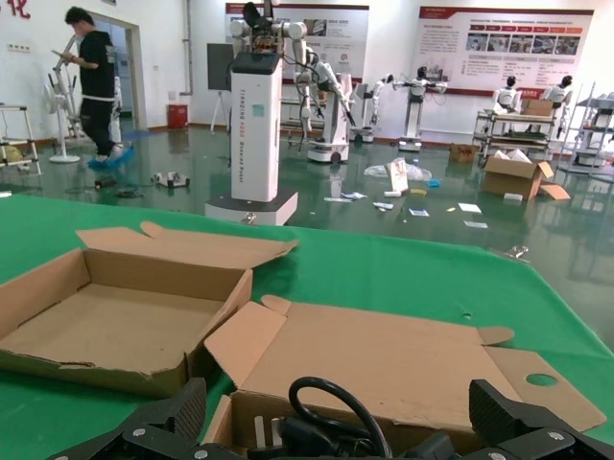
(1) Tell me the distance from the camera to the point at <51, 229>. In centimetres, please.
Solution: Approx. 71.0cm
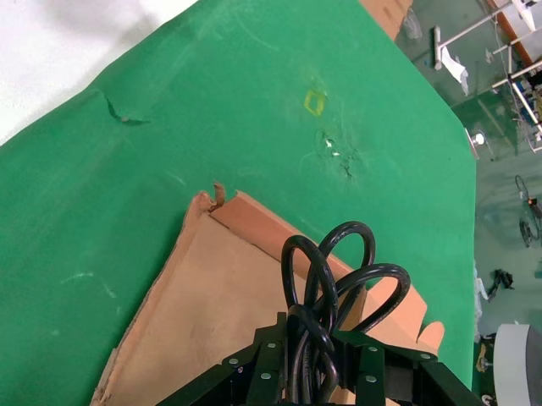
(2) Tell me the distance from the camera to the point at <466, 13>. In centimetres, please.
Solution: Approx. 394.8cm
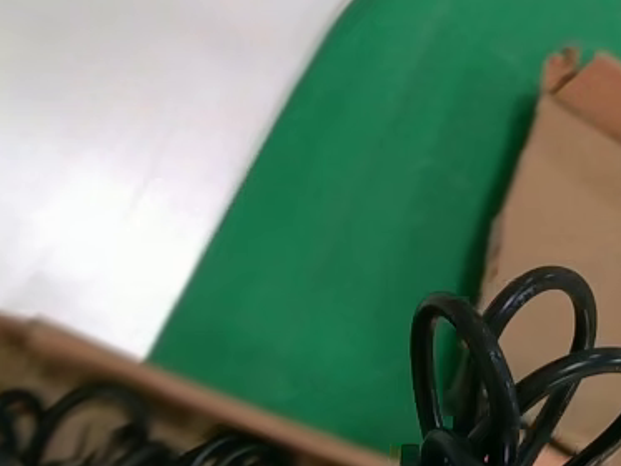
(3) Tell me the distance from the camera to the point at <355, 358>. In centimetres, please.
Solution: Approx. 36.4cm
